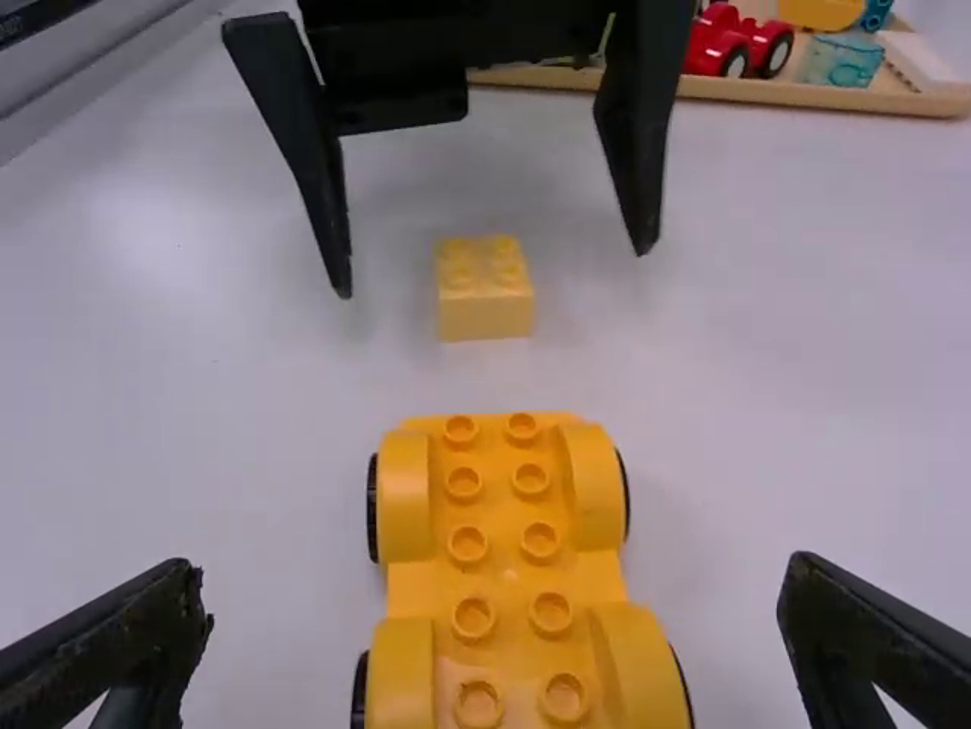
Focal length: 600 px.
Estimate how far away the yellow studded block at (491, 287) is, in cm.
20.2
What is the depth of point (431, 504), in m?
0.137
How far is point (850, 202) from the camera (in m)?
0.285
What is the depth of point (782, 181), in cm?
29.6
